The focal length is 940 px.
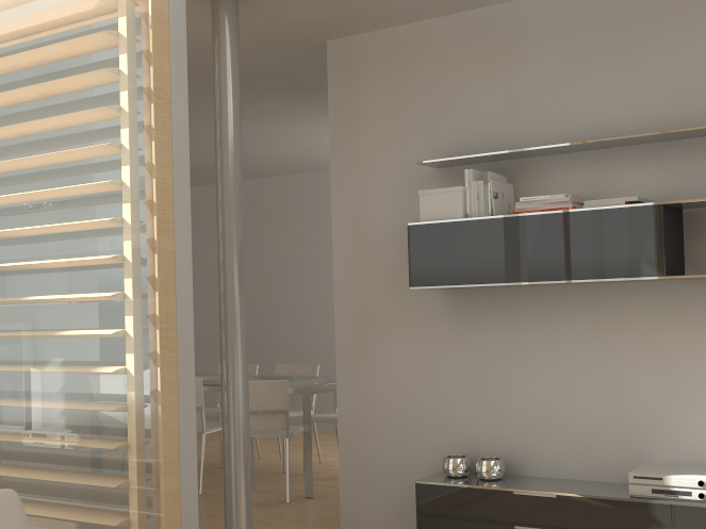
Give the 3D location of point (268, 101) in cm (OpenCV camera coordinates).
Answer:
(-57, -111, 652)

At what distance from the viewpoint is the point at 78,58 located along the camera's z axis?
3.65m

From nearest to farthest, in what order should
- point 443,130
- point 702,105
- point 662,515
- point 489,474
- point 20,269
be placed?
point 20,269 → point 662,515 → point 702,105 → point 489,474 → point 443,130

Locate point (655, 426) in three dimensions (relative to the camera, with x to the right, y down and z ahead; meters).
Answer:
(1.31, 0.70, 4.03)

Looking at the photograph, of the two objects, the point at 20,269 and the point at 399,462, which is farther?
the point at 399,462

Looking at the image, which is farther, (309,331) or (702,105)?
(309,331)

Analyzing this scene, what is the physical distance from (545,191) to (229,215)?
1.45m

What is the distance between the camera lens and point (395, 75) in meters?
4.83

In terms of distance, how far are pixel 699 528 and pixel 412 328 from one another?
5.54 feet

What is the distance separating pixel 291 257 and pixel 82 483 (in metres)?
6.53

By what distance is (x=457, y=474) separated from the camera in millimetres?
4373

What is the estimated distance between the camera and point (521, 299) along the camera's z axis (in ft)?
14.4

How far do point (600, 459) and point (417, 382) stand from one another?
0.99 metres

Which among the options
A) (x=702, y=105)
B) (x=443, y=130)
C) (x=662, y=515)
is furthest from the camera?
(x=443, y=130)

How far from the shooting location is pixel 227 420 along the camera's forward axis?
4.21m

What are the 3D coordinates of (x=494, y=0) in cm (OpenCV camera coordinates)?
(67, -125, 445)

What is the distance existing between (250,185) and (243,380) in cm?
631

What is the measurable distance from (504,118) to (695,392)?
60.4 inches

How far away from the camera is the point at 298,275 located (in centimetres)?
996

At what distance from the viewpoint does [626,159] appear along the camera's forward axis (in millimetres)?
4129

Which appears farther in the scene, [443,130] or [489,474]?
[443,130]

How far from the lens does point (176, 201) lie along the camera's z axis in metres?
4.03

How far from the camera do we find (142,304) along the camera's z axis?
151 inches
